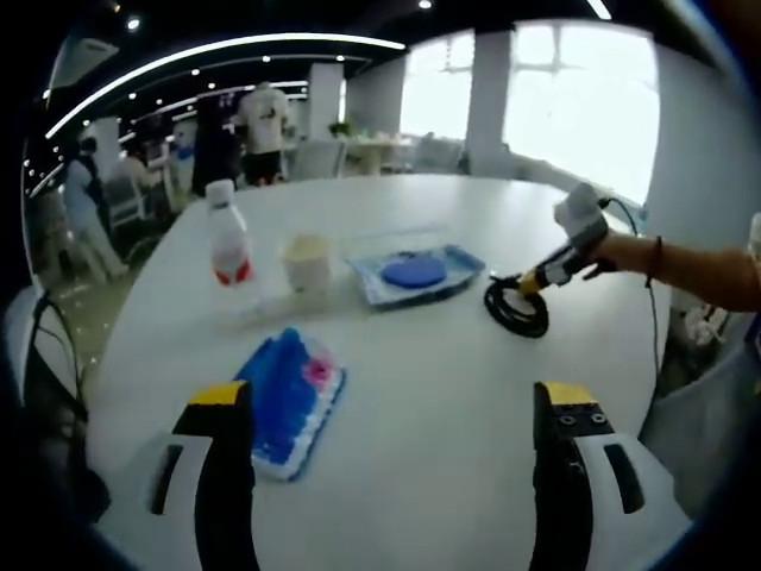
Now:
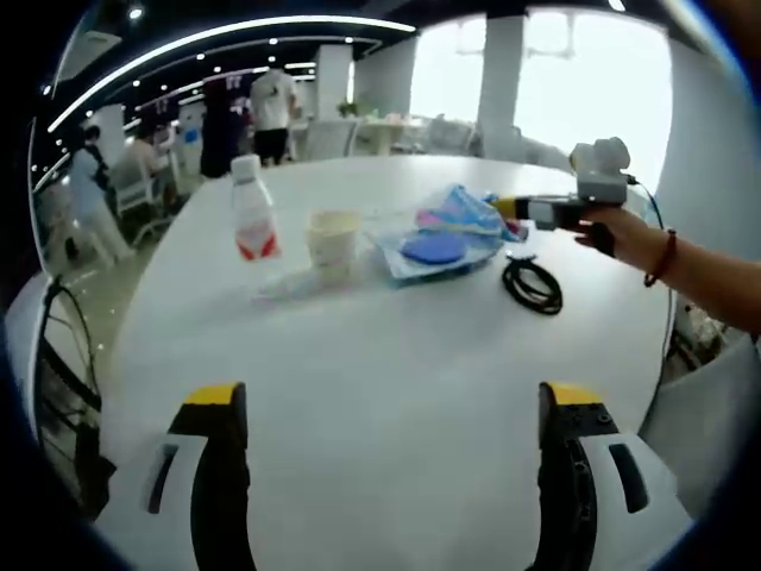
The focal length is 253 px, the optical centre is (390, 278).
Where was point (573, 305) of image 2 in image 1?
[561, 320]
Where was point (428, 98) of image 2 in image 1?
[417, 116]
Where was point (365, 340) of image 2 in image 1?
[339, 367]
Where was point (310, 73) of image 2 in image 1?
[303, 91]
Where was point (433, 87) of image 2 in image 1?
[422, 106]
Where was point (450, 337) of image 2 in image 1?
[427, 363]
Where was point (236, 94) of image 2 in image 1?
[227, 112]
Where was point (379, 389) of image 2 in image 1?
[352, 417]
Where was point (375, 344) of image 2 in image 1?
[349, 370]
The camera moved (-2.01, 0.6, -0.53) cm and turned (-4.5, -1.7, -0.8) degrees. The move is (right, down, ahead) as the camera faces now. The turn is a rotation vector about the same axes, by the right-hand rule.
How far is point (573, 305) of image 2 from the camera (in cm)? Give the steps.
In image 1: (561, 320)
Lens distortion: too large to triangulate
Estimated depth ≈ 32.4 cm
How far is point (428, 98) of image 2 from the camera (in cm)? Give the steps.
In image 1: (417, 116)
Lens distortion: too large to triangulate
Estimated depth ≈ 329.0 cm
